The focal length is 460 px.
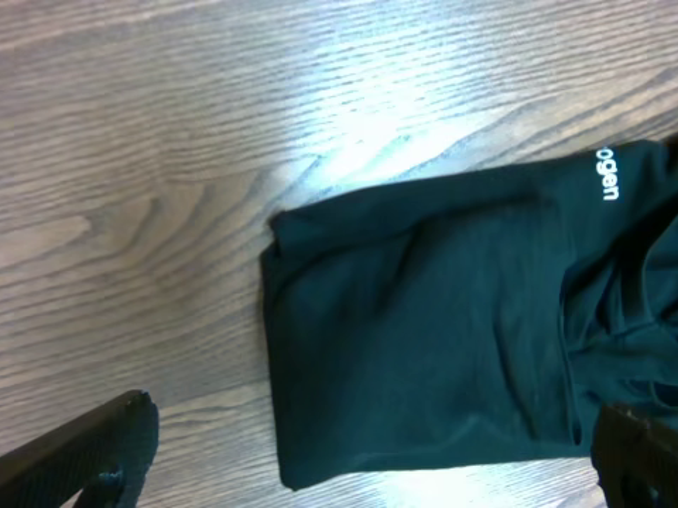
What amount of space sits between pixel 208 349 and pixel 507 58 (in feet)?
0.820

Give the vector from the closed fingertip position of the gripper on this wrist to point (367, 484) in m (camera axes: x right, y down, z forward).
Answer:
(0.013, 0.122, 0.213)

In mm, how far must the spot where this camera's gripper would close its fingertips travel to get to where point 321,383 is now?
149

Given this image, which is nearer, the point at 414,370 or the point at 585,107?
the point at 414,370

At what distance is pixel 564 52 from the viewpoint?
0.268 meters

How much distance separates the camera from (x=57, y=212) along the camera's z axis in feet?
0.857

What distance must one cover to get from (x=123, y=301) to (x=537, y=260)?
232 mm

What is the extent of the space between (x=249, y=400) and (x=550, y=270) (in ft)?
0.637

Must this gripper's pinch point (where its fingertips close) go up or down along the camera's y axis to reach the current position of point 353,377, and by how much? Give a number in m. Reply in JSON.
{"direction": "down", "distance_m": 0.030}

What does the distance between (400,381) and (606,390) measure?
14.8 cm

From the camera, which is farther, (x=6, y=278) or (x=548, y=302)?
(x=6, y=278)

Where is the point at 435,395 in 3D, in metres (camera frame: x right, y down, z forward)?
(0.054, 0.078, 0.248)

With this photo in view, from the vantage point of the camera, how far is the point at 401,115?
267mm

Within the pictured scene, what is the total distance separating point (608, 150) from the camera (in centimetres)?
26.2

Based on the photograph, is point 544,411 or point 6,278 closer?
point 544,411

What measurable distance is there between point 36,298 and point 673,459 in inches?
11.73

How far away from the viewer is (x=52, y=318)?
0.888 ft

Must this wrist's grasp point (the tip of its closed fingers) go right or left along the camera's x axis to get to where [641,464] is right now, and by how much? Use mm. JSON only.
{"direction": "right", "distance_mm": 45}

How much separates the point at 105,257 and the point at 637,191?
1.027 ft

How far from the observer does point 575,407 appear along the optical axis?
9.39 inches

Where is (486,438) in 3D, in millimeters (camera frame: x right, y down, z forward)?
(86, 107, 258)

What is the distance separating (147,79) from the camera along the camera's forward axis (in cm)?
25.3

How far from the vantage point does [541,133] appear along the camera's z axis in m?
0.276

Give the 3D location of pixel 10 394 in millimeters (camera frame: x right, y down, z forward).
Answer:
(-186, 80, 276)

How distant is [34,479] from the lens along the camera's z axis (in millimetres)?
66
